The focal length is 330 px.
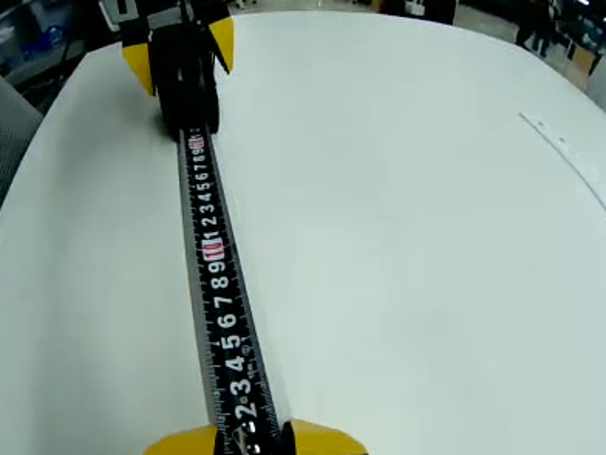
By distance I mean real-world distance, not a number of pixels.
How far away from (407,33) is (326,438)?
2.148 feet

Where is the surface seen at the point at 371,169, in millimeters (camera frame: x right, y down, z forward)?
(49, -42, 228)

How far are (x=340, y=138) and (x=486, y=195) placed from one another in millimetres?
122

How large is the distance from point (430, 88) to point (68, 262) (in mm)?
391

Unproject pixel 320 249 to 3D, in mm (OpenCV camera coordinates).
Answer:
(10, 12, 179)

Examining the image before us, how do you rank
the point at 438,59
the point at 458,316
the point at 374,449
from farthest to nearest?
the point at 438,59 → the point at 458,316 → the point at 374,449

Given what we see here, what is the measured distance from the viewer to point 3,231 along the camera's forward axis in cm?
17.6

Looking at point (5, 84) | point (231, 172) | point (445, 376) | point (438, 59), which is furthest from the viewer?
point (438, 59)

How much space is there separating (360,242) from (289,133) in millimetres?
113

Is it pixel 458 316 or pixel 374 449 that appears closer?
pixel 374 449

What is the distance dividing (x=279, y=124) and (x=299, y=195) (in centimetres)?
8.6

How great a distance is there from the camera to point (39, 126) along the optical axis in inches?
11.48

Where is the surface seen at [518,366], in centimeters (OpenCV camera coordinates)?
(12.2, 6.9, 14.0)

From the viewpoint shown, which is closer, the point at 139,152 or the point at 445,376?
the point at 445,376

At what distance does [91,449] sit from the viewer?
0.098 meters

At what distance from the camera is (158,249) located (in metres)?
0.172

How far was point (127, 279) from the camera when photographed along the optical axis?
0.519 feet

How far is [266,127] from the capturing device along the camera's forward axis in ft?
0.840

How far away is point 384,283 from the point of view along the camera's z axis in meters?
0.167

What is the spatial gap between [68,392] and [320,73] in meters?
0.362

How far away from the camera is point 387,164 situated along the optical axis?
0.233m

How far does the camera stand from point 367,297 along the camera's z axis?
6.35 inches

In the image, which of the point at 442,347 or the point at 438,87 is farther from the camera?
the point at 438,87
